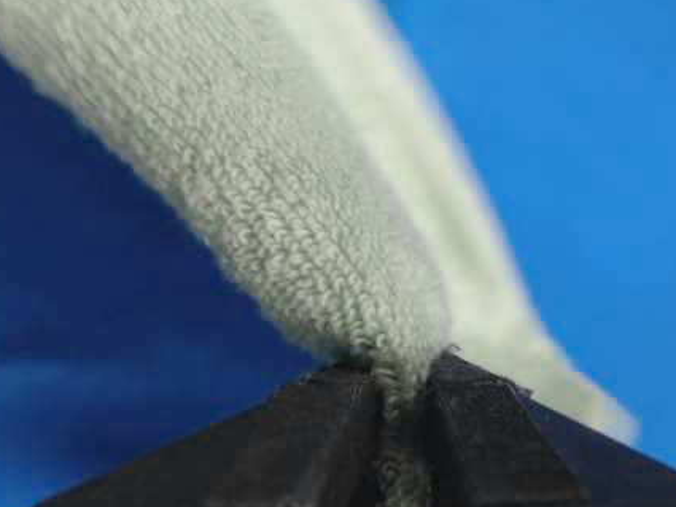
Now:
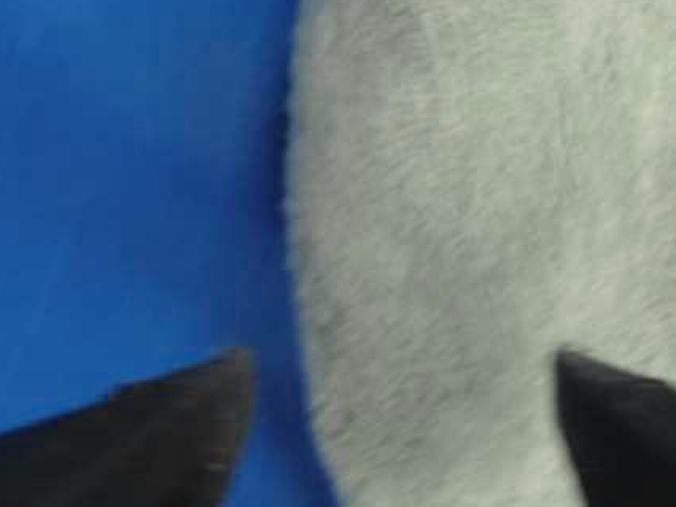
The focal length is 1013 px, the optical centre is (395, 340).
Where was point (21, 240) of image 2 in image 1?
out of view
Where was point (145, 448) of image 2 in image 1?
on the gripper
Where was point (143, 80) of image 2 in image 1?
out of view
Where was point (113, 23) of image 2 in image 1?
out of view
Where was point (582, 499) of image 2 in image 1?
on the gripper
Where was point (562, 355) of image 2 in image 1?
on the gripper
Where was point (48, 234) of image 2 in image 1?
out of view
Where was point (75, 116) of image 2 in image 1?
out of view
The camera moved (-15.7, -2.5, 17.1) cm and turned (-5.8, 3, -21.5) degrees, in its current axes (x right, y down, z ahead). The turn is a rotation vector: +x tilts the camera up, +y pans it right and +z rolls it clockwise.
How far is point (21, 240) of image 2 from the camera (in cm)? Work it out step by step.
In image 1: out of view, so can't triangulate
Depth ≈ 20.3 cm
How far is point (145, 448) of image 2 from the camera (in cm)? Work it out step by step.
In image 1: it moves with the camera, so can't triangulate
Depth ≈ 11.6 cm
